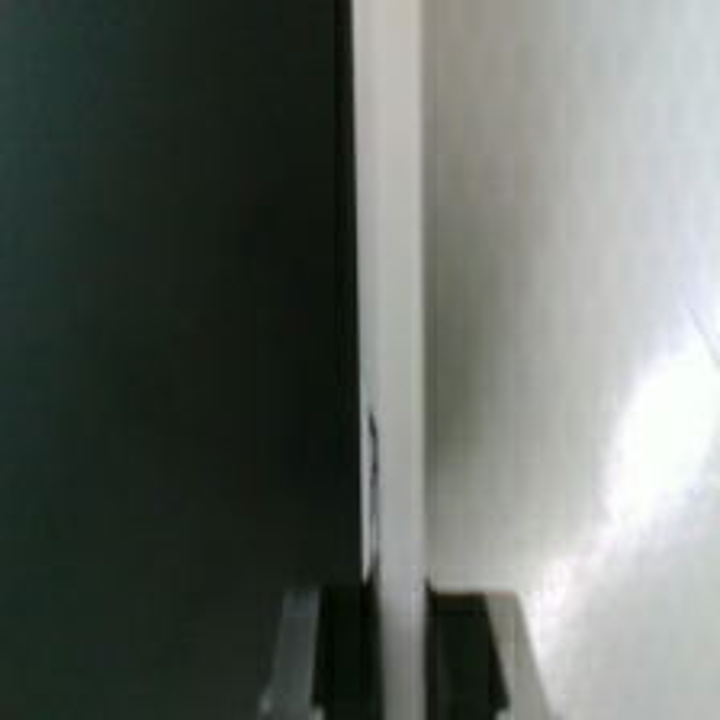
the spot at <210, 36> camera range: 9.7 centimetres
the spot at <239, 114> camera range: 9.8 centimetres
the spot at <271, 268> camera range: 10.2 centimetres
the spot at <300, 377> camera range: 10.5 centimetres
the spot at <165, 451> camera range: 10.4 centimetres
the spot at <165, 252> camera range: 10.0 centimetres
